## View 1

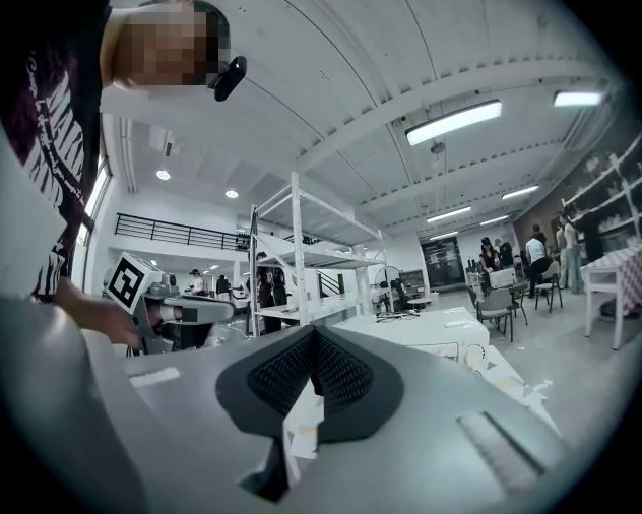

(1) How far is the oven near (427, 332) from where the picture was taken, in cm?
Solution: approx. 31 cm
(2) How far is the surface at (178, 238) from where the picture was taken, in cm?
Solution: approx. 454 cm
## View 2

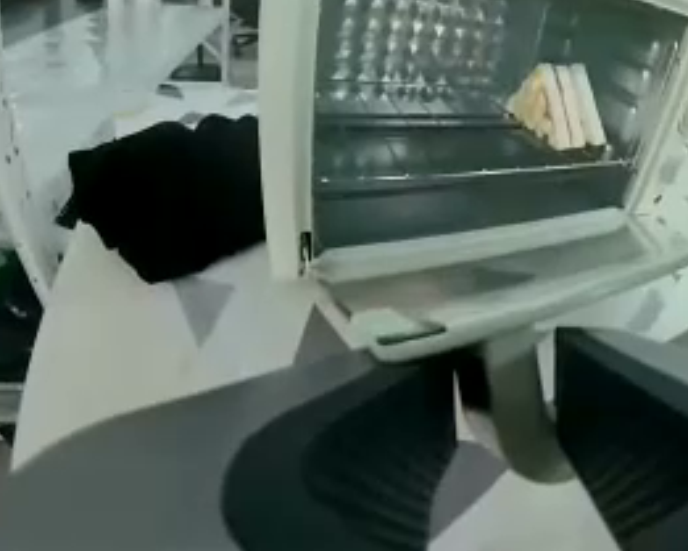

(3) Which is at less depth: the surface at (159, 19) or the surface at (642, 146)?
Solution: the surface at (642, 146)
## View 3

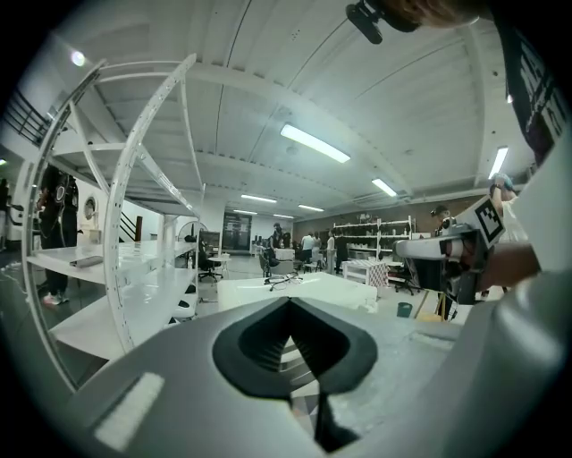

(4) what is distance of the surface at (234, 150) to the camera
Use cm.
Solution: approx. 246 cm
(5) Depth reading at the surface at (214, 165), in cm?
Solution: approx. 268 cm
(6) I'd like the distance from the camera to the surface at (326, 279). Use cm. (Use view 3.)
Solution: approx. 47 cm
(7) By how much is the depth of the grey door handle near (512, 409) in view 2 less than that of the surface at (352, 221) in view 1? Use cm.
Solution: 156 cm
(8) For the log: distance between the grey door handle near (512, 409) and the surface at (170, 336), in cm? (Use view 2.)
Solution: approx. 24 cm
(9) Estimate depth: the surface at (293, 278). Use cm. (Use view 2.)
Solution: approx. 29 cm
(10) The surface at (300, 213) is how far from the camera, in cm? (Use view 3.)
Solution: approx. 530 cm
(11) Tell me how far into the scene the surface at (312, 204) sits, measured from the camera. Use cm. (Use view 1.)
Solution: approx. 122 cm
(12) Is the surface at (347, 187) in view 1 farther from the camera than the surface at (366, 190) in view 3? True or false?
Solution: false
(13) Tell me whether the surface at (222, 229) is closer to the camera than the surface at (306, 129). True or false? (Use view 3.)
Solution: false
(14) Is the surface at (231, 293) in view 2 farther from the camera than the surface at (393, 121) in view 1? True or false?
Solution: false
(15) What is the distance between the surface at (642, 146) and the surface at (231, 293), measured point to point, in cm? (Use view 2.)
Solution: approx. 39 cm
